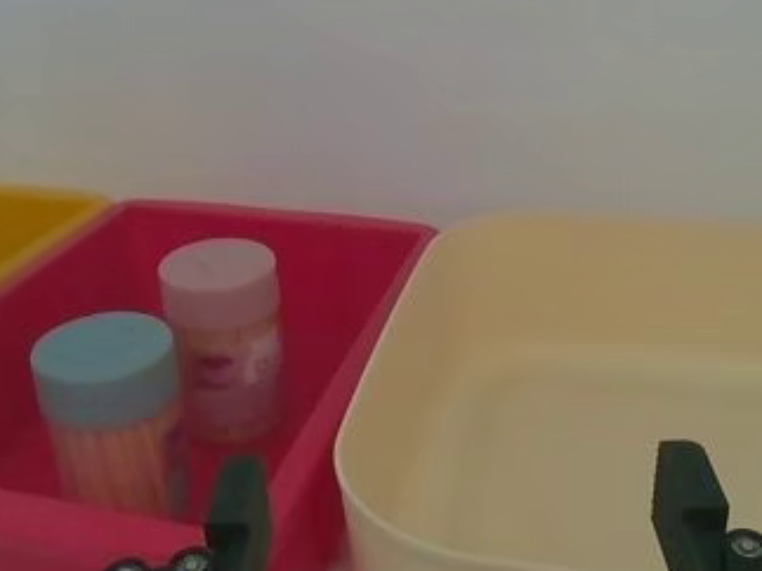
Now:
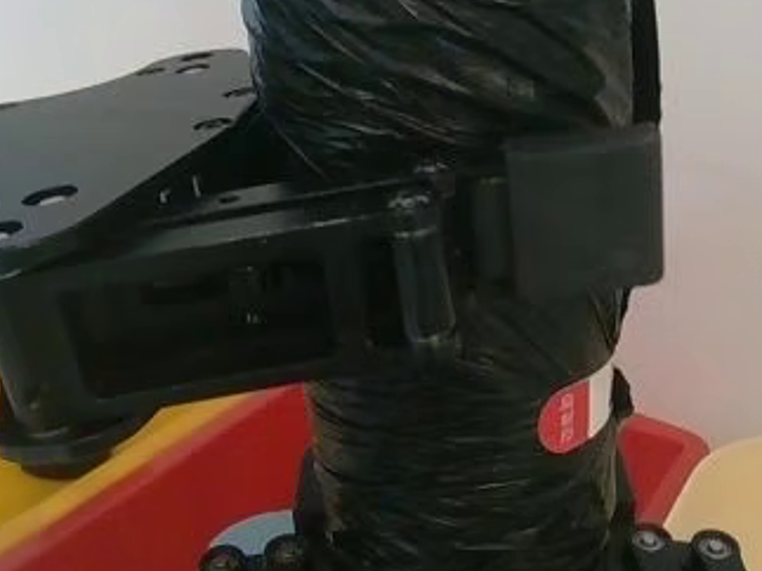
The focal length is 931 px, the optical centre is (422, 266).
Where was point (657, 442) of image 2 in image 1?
[397, 235]
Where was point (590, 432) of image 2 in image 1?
moved
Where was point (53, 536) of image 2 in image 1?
out of view
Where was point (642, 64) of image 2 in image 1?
moved
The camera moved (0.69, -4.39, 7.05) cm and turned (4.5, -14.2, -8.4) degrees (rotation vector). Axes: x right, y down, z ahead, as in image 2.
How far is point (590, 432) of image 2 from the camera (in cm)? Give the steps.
Same point in image 1: it moved, so can't triangulate
Depth by eye ≈ 14.2 cm
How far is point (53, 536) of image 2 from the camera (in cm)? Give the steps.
Same point in image 1: out of view, so can't triangulate
Depth by eye ≈ 30.5 cm
